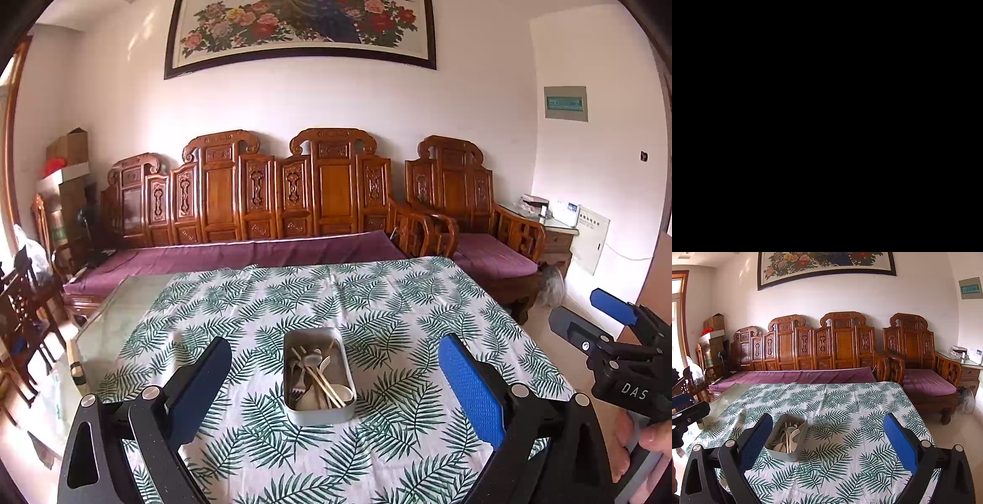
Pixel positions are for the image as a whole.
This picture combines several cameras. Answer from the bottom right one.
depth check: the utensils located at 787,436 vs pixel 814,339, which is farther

Pixel 814,339

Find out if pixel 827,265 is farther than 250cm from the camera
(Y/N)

N

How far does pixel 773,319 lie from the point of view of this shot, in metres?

1.550m

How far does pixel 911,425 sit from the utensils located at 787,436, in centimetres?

52.2cm

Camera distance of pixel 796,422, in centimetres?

56.5cm

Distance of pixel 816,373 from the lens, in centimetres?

143.4cm

